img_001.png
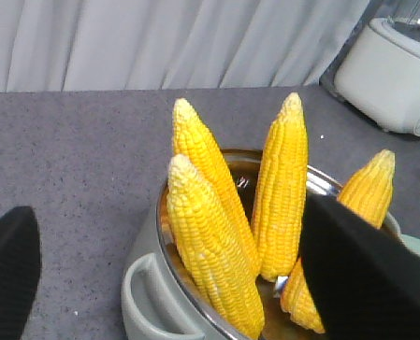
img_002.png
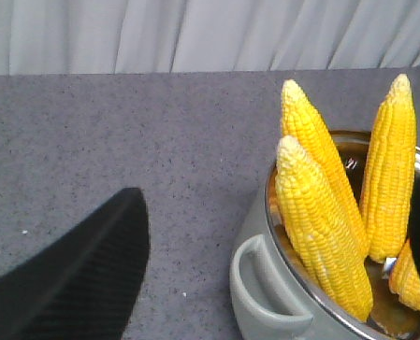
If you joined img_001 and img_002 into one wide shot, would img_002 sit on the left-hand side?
Yes.
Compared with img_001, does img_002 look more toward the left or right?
Left.
